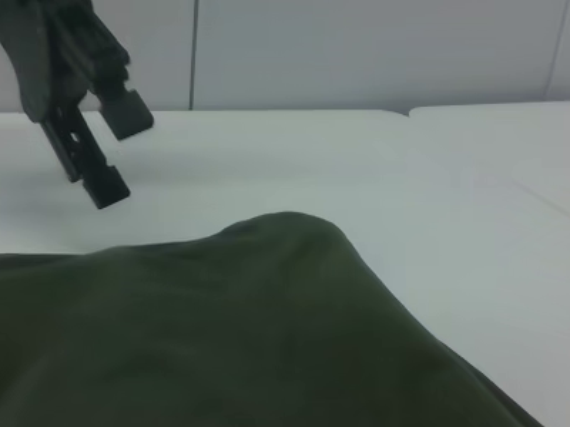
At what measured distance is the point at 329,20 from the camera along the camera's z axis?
823mm

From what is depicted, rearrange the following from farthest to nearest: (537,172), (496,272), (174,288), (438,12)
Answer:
(438,12) → (537,172) → (496,272) → (174,288)

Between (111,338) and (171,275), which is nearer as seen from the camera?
(111,338)

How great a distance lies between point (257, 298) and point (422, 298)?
0.10 m

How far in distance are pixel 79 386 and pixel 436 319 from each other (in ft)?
0.67

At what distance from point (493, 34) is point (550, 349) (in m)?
0.51

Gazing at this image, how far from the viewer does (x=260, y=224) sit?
55.1 cm

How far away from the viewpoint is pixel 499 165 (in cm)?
73.0

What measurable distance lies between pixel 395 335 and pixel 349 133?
1.198 feet

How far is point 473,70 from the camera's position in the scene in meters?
0.90

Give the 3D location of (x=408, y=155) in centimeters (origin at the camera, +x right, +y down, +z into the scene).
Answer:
(10.3, -4.8, 73.4)

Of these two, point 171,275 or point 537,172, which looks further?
point 537,172

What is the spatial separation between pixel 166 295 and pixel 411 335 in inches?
5.11

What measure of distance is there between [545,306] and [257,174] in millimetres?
247

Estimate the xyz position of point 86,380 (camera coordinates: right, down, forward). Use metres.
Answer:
(-0.088, 0.074, 0.376)

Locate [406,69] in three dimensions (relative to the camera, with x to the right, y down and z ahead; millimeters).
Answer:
(120, -143, 874)

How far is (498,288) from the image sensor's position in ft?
1.70

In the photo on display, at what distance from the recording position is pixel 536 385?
16.77 inches

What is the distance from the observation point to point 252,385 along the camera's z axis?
0.39 meters

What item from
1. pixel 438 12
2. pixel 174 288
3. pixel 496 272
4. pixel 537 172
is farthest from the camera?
pixel 438 12

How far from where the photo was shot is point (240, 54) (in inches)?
31.73

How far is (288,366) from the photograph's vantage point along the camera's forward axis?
0.40m
